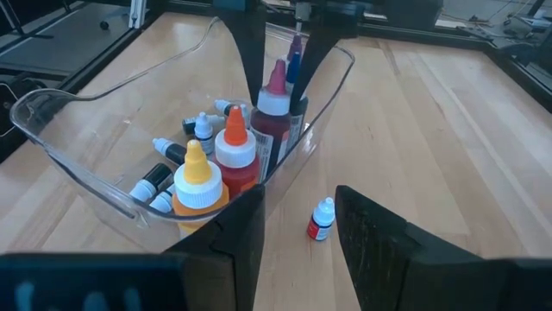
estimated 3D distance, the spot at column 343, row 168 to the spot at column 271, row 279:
15 centimeters
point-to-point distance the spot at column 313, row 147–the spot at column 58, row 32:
279 centimeters
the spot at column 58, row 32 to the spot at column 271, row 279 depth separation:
201 centimeters
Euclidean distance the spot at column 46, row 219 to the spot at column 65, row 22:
291 centimeters
